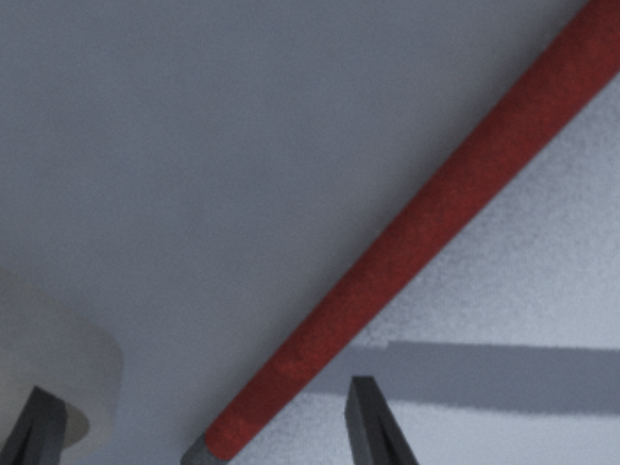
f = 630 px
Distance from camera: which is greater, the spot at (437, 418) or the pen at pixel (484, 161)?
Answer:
The spot at (437, 418).
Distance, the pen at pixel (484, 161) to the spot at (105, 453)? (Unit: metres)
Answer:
0.116m.
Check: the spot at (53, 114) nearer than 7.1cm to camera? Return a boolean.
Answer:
False
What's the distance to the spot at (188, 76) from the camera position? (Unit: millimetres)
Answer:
87mm.
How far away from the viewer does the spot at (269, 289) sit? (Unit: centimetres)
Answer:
11.8cm.
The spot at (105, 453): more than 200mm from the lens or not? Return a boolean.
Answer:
False
